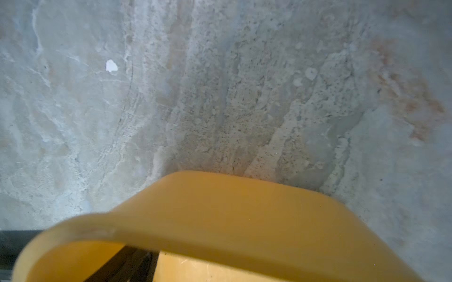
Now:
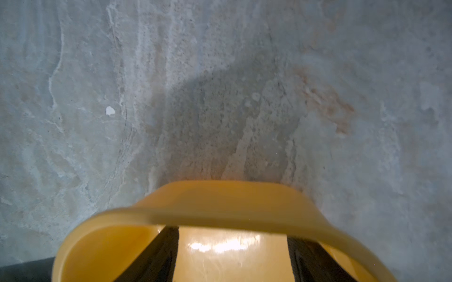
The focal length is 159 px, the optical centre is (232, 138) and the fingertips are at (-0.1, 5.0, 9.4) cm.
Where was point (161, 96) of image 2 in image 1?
[181, 56]
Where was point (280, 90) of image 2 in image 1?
[346, 68]
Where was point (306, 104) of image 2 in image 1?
[378, 94]
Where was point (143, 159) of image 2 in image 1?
[149, 135]
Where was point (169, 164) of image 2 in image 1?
[181, 145]
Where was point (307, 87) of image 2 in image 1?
[386, 70]
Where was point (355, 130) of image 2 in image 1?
[437, 137]
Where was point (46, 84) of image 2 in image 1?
[28, 18]
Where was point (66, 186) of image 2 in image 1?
[51, 153]
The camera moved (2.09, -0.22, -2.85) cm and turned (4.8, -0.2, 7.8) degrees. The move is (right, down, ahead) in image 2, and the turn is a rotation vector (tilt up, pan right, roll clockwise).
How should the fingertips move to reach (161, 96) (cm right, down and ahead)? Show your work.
Same point in image 1: (181, 56)
Lens distortion: small
Corrected for the turn = (181, 56) rotated by (-4.8, 0.2, -7.8) degrees = (174, 79)
Parallax in y = 79 − 96 = -17 px
Pixels from centre = 79 − 138 = -59 px
Depth = (focal length × move down − pixels from centre × move ahead) / parallax = (159 × (-0.22) − (-59) × (-2.85)) / (-17) = (-34.98 − 168.15) / (-17) = -203.13 / (-17) = 11.9 cm
Right of the camera ≈ -5.3 cm
Down from the camera ≈ -2.9 cm
Offset = (right, down, depth) − fingertips = (-5.3, -2.9, 11.9) − (-0.1, 5.0, 9.4) = (-5.2, -7.9, 2.5) cm
Between the fingers? no
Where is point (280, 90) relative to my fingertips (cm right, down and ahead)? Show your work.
Same point in image 1: (346, 68)
Lens distortion: small
Corrected for the turn = (346, 68) rotated by (-4.8, 0.2, -7.8) degrees = (333, 69)
Parallax in x = 333 − 280 = 53 px
Pixels from centre = 333 − 232 = 101 px
Depth = (focal length × move right − pixels from centre × move ahead) / parallax = (159 × 2.09 − 101 × (-2.85)) / 53 = (332.31 − (-287.85)) / 53 = 620.16 / 53 = 11.7 cm
Right of the camera = (x − centre x) × depth / focal length = (280 − 232) × 11.7 / 159 = 3.5 cm
Down from the camera = (y − centre y) × depth / focal length = (90 − 138) × 11.7 / 159 = -3.5 cm
Offset = (right, down, depth) − fingertips = (3.5, -3.5, 11.7) − (-0.1, 5.0, 9.4) = (3.6, -8.5, 2.3) cm
Between the fingers? no
